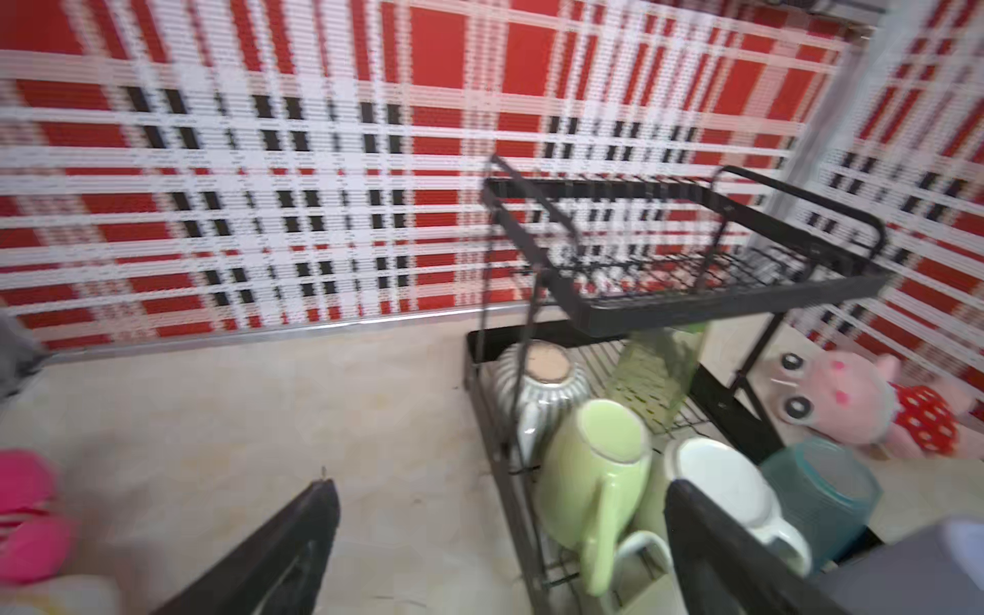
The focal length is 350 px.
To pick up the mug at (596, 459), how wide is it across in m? 0.074
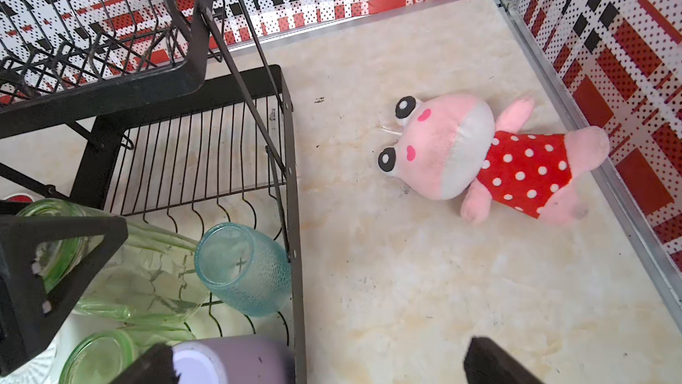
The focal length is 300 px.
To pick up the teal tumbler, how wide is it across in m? 0.066
